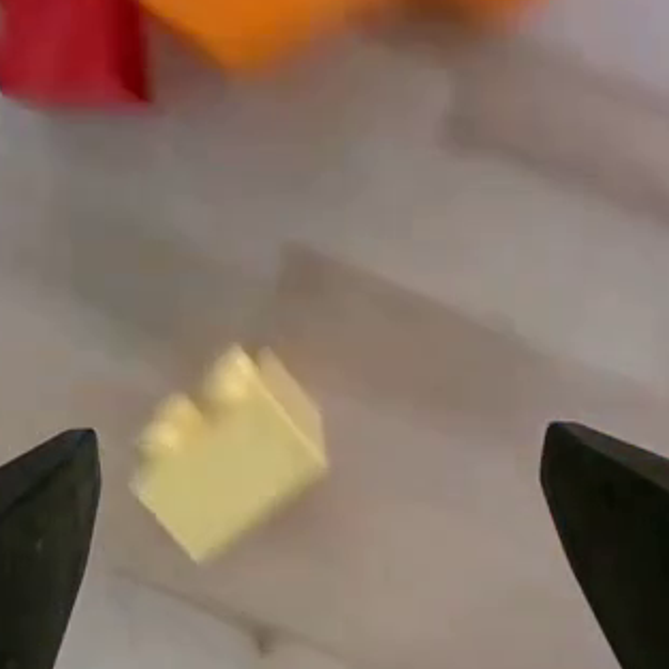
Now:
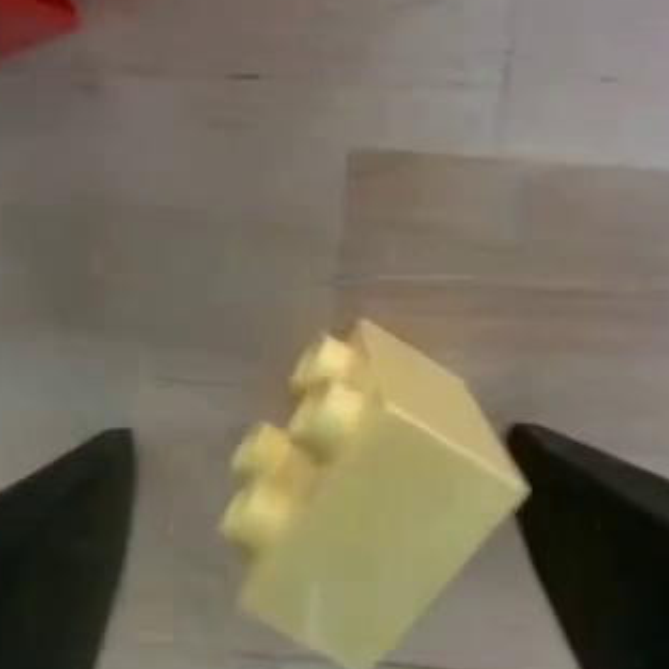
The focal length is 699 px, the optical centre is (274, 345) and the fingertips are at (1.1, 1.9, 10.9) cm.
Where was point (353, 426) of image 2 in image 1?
[238, 405]
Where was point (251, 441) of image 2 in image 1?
[173, 395]
